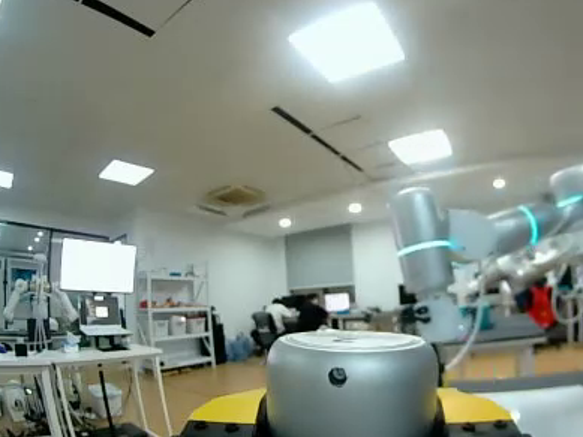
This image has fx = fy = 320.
Prompt: In this picture, how far from the camera is point (310, 186)? I need it in m.
Response: 4.45 metres

Prompt: In this picture, how far from the camera is point (390, 47)? I need it in m.
Response: 1.82 metres

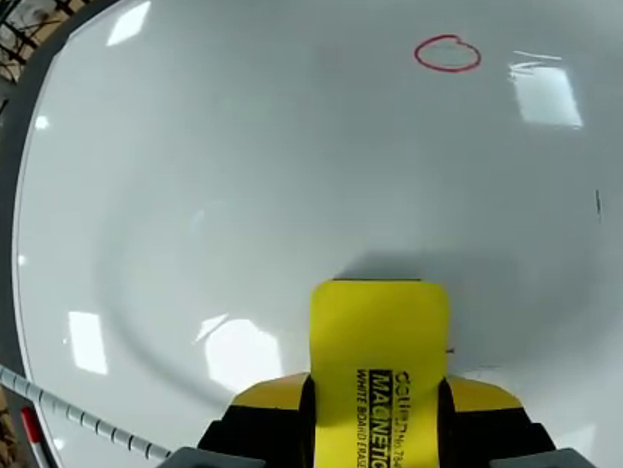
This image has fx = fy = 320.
Prompt: In this picture, how far from the camera is point (497, 182)? I need it in m.
Response: 0.13 metres

Prompt: In this picture, how far from the camera is point (505, 126)? I need it in m.
Response: 0.13 metres

